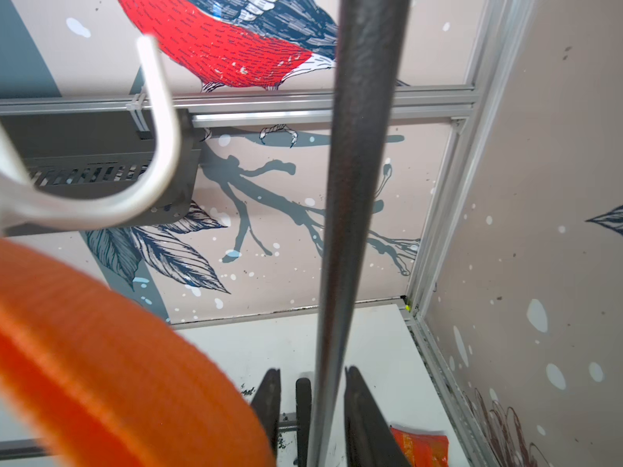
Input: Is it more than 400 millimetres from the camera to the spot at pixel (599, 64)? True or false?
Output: False
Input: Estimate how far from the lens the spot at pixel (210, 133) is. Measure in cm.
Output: Approximately 39.8 centimetres
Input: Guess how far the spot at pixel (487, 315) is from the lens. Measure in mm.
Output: Approximately 408 millimetres
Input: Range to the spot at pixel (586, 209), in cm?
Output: Approximately 25.2 centimetres
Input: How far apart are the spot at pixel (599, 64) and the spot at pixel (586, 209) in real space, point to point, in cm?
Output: Approximately 12.4 centimetres
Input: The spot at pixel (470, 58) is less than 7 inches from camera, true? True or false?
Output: False
